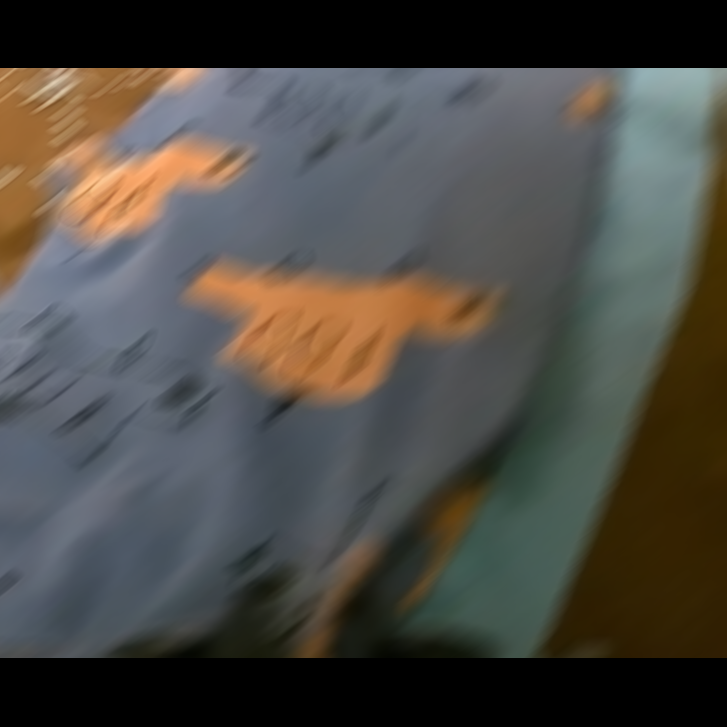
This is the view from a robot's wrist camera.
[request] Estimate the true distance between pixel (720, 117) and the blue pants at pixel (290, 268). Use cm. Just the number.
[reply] 15.3
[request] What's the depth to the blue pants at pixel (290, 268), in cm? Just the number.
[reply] 24.5
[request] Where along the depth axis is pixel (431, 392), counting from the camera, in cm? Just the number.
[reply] 20.2
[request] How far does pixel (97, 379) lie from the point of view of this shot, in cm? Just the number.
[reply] 22.4
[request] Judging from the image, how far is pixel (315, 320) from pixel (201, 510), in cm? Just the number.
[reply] 7.2
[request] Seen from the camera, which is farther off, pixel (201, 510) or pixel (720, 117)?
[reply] pixel (720, 117)
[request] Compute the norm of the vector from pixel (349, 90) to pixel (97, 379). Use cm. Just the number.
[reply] 14.6
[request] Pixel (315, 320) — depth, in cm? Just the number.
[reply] 23.1
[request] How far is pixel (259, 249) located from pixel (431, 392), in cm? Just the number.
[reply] 8.6
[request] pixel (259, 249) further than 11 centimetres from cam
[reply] yes
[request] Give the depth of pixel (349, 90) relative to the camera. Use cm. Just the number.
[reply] 28.0
